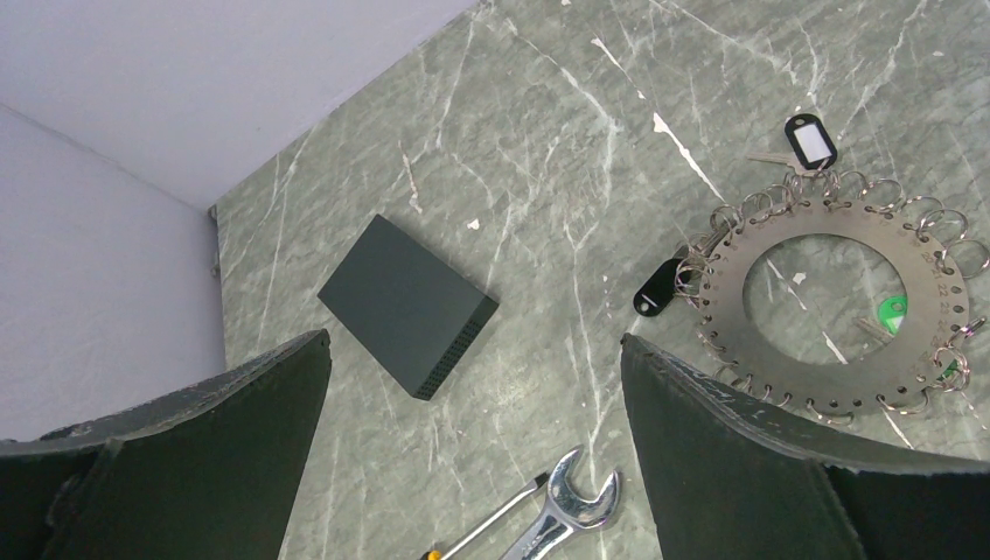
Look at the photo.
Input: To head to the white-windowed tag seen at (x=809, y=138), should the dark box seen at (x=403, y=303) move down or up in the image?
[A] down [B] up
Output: B
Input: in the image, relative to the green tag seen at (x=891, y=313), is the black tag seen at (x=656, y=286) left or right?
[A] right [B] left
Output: B
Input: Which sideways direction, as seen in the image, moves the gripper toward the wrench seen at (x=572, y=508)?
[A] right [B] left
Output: A
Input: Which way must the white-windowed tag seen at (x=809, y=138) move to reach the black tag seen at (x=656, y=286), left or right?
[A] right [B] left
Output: B
